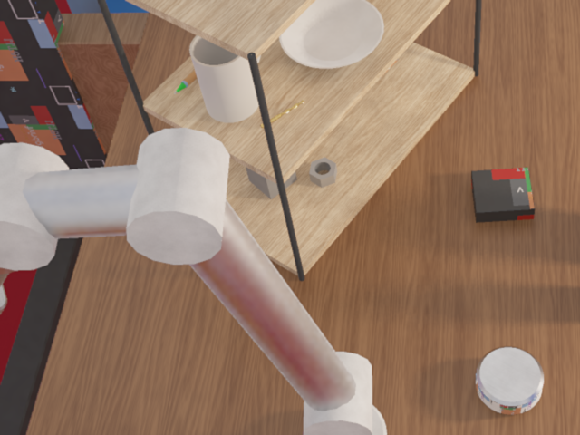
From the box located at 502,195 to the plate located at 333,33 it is 0.34 m.
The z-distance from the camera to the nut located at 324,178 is 1.48 m.
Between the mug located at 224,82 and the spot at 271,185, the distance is 0.27 m.
